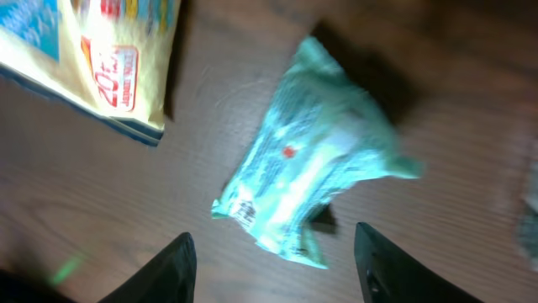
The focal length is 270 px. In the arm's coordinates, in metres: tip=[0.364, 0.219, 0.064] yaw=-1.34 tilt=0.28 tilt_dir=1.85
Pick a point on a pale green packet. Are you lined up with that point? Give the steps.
Pale green packet: pixel (324, 147)
Spot straight below the gripper: (291, 184)
Gap right in the picture ≈ 0.013 m
Gap up in the picture ≈ 0.022 m
Picture right, in the arm's axes = (cos(yaw), sin(yaw)) = (cos(-1.34), sin(-1.34)) = (0.229, -0.973)
Picture up, in the arm's axes = (-sin(yaw), cos(yaw)) = (0.973, 0.229)
Move = gap right · picture right + gap up · picture up = 0.013 · (0.229, -0.973) + 0.022 · (0.973, 0.229) = (0.024, -0.008) m
Target = tip + move = (0.364, 0.219) + (0.024, -0.008) = (0.388, 0.211) m
Length of the move = √(0.024² + (-0.008)²) = 0.025 m
Lined up (within 0.02 m)? 0.025 ≥ 0.02, so no
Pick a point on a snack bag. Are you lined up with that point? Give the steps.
Snack bag: pixel (87, 47)
Spot straight below the gripper: (291, 184)
Gap right in the picture ≈ -0.092 m
Gap up in the picture ≈ 0.062 m
Picture right, in the arm's axes = (cos(yaw), sin(yaw)) = (cos(-1.34), sin(-1.34)) = (0.229, -0.973)
Picture up, in the arm's axes = (-sin(yaw), cos(yaw)) = (0.973, 0.229)
Move = gap right · picture right + gap up · picture up = -0.092 · (0.229, -0.973) + 0.062 · (0.973, 0.229) = (0.039, 0.104) m
Target = tip + move = (0.364, 0.219) + (0.039, 0.104) = (0.403, 0.323) m
Length of the move = √(0.039² + 0.104²) = 0.111 m
Lined up (within 0.02 m)? 0.111 ≥ 0.02, so no
